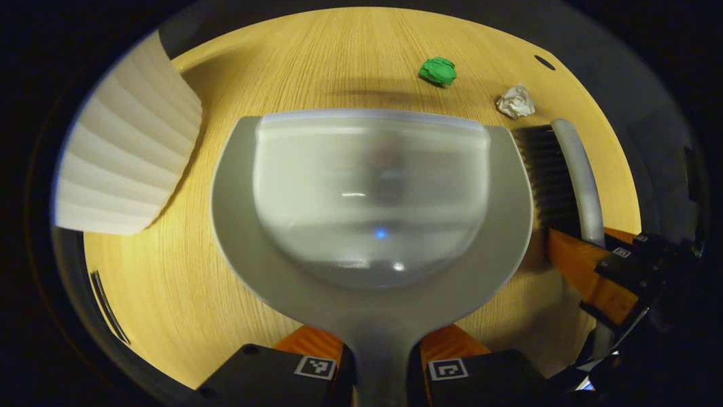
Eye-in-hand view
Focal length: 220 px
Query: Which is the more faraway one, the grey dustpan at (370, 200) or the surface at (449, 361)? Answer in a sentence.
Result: Of the pair the grey dustpan at (370, 200) and the surface at (449, 361), the one farther out is the grey dustpan at (370, 200).
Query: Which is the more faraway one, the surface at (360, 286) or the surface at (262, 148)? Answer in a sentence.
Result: Of the pair the surface at (360, 286) and the surface at (262, 148), the one farther out is the surface at (262, 148).
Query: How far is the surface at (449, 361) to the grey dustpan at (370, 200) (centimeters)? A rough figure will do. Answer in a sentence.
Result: The grey dustpan at (370, 200) lies at a distance from the surface at (449, 361) of about 12cm.
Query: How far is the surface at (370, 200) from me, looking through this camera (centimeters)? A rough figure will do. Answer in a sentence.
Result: Relative to the camera, the surface at (370, 200) sits at a depth of 15cm.
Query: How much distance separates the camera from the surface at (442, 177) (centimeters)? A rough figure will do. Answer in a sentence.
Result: From where the picture was taken, the surface at (442, 177) is about 16cm away.
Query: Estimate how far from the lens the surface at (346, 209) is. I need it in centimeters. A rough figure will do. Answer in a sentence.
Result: Judging by eye, the surface at (346, 209) is 15cm from the camera.
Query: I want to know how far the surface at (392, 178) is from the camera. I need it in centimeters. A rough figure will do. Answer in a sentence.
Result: Looking through the camera, the surface at (392, 178) is about 16cm away.
